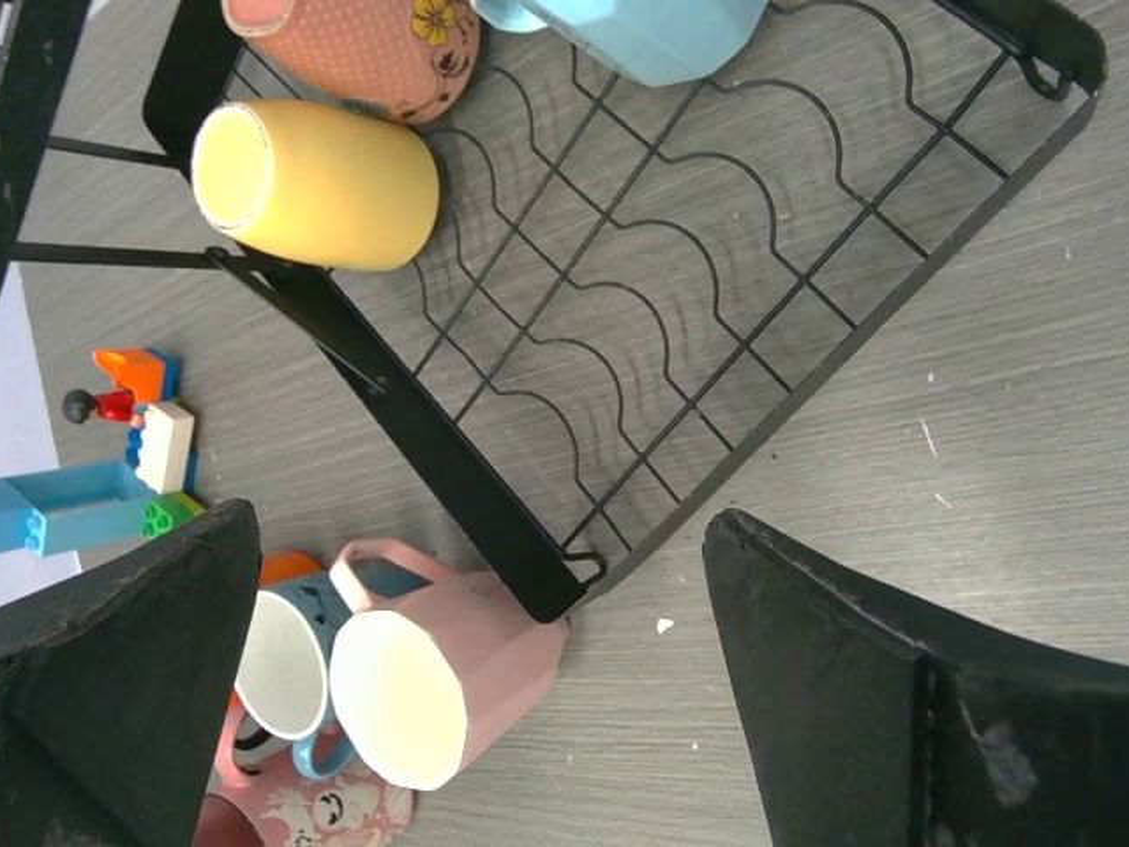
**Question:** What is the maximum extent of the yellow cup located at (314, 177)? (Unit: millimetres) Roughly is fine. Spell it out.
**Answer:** One hundred nineteen millimetres

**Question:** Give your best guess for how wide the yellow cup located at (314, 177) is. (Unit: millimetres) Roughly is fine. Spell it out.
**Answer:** Seventy-three millimetres

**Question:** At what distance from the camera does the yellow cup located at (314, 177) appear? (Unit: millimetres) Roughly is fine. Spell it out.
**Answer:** Three hundred forty-three millimetres

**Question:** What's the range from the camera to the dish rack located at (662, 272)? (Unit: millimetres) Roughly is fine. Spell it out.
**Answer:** Three hundred forty-five millimetres

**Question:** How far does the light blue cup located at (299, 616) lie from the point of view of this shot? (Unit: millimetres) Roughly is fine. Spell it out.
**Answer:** Three hundred ninety-three millimetres

